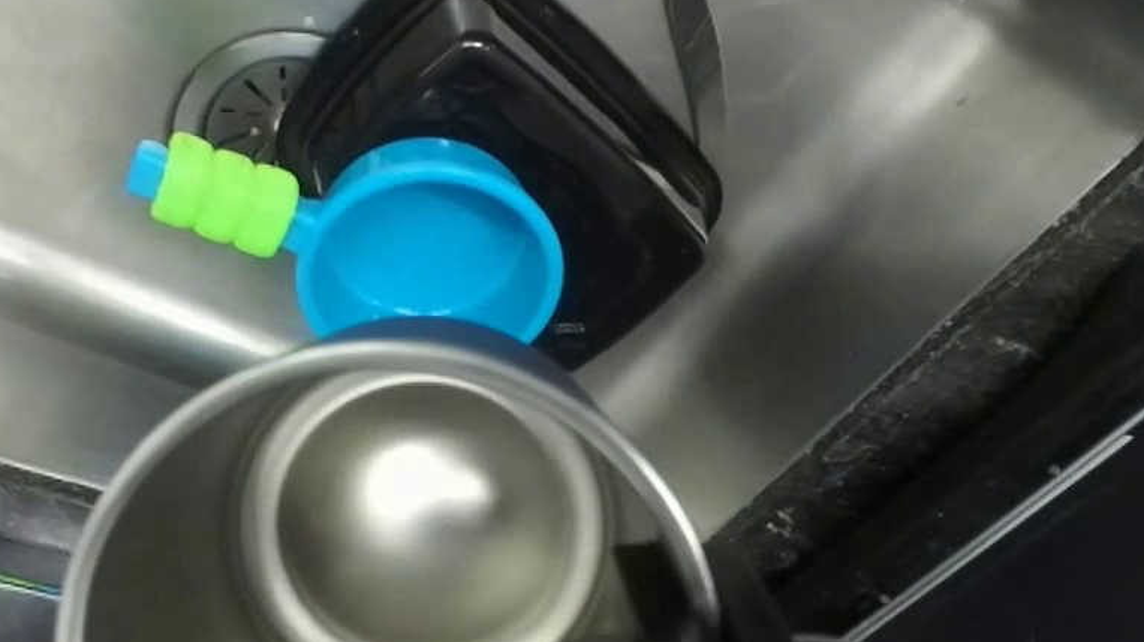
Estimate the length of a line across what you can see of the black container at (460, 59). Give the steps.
True size ≈ 21.3 cm
Opposite edges: (347, 19), (658, 305)
Size in the image = √((658 − 347)² + (305 − 19)²) = 423 px
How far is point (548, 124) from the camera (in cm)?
49.5
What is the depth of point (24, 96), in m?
0.481
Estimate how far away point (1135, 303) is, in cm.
48.9
